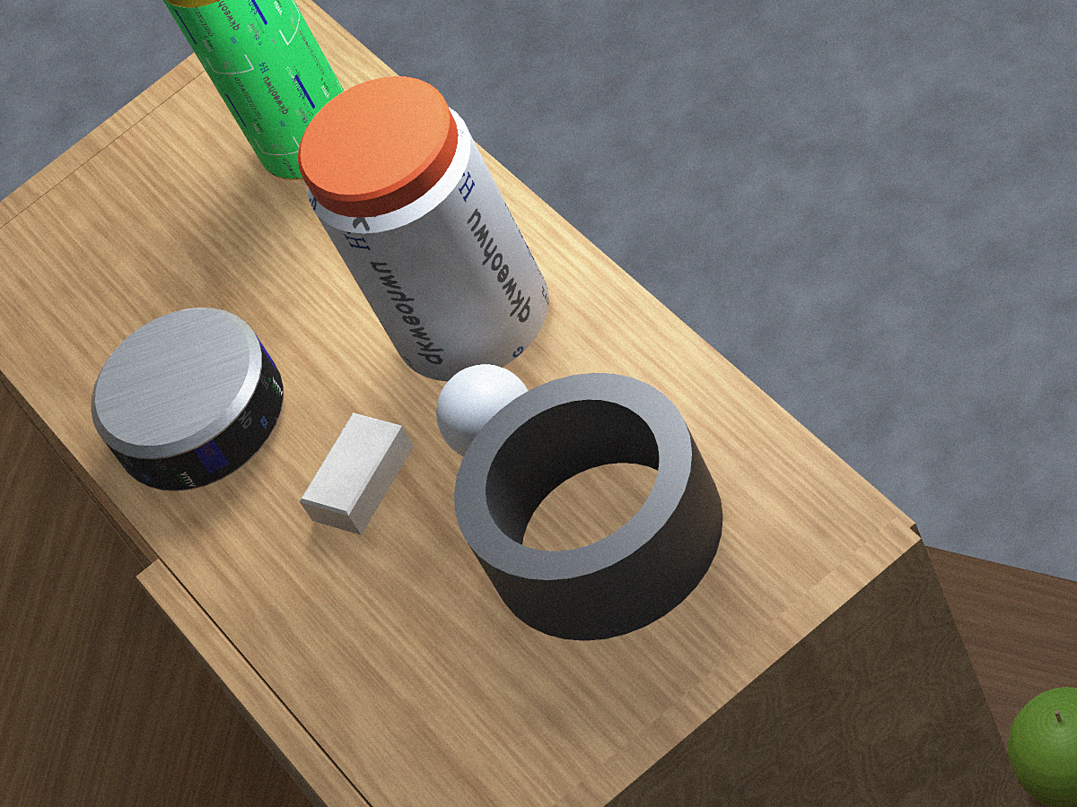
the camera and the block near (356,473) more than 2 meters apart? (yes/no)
no

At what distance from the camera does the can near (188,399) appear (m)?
1.34

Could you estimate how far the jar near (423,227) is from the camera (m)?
1.26

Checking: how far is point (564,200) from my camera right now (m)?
3.54

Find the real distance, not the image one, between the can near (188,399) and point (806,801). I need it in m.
0.33

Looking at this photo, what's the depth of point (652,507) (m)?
1.21

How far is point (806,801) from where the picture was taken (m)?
1.27

